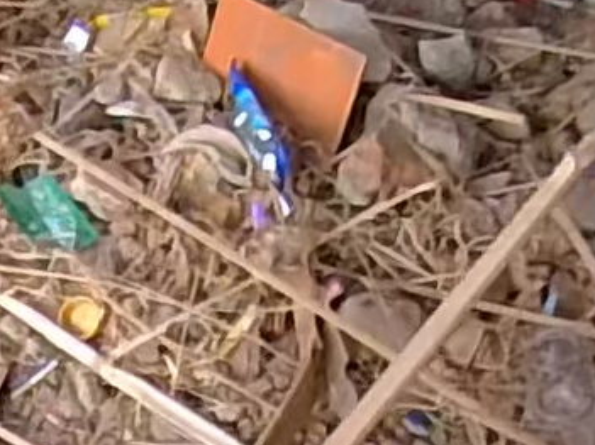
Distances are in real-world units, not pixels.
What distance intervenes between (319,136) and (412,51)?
0.566 feet

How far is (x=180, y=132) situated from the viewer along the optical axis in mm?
1085

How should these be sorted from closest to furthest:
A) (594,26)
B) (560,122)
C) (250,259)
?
(250,259) → (560,122) → (594,26)

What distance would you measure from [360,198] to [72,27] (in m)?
0.46

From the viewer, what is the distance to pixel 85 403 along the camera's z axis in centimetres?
94.9

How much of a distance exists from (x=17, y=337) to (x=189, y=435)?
19.2 centimetres

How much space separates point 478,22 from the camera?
4.182 feet

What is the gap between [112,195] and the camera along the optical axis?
1032 millimetres

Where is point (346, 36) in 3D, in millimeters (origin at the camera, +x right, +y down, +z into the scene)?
(51, -192, 1117)

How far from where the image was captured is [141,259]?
1015mm

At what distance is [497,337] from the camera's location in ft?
3.17

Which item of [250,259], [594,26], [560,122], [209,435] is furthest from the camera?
[594,26]

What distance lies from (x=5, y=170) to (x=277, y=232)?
0.29m

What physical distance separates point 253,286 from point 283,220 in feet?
0.23

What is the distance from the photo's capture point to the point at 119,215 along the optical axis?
1.03 meters

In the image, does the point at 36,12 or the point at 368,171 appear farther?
the point at 36,12

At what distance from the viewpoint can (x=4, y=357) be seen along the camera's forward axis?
38.36 inches

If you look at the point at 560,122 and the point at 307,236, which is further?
the point at 560,122

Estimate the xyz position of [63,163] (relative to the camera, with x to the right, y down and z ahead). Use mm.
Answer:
(-231, -59, 1063)

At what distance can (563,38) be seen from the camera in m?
1.26

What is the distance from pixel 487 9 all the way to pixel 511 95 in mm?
166

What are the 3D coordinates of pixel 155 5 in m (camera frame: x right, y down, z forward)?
(-0.169, -0.258, 1.281)

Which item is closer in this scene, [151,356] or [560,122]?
[151,356]
